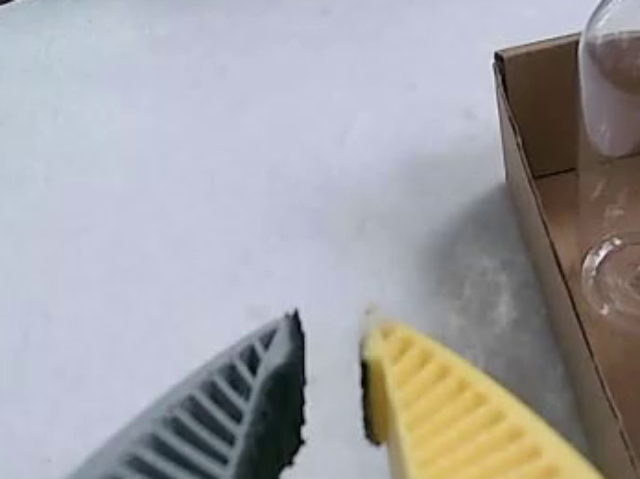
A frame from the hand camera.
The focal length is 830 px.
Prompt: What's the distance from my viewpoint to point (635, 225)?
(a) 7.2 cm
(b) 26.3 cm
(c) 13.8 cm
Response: b

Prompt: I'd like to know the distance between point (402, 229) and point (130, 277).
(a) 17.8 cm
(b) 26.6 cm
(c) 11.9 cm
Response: c

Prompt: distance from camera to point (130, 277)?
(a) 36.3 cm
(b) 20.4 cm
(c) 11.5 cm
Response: a

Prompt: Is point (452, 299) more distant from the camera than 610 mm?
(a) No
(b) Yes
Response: a

